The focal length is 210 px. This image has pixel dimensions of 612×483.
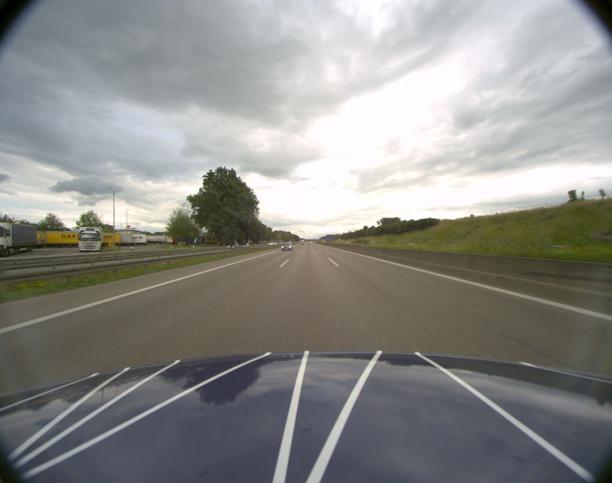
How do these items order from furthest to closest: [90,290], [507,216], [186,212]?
[186,212], [507,216], [90,290]

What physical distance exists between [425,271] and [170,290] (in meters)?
11.3

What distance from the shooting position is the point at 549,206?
41.2 meters

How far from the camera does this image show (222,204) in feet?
203

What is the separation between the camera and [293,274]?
1093 centimetres

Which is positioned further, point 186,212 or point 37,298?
point 186,212

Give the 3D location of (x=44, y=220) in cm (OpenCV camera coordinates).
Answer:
(-8244, -741, 6743)

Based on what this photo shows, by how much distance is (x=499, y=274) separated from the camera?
6.90m

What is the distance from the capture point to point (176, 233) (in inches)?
2280

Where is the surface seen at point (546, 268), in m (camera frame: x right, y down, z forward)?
(6.22, 0.65, 5.58)

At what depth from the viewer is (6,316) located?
5304mm

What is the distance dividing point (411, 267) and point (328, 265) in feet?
16.2

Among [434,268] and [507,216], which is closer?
[434,268]

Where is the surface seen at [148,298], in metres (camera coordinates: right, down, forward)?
(-4.95, 1.72, 6.70)

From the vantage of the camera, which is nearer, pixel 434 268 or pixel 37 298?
pixel 37 298

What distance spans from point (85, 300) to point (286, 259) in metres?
14.7

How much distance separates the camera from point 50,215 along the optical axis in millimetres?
68510

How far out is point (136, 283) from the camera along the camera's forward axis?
374 inches

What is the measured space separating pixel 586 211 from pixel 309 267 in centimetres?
4854

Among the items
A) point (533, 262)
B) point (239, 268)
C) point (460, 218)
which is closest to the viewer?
point (533, 262)

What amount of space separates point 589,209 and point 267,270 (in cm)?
5078

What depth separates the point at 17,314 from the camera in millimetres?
5520

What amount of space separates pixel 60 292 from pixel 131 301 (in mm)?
3861
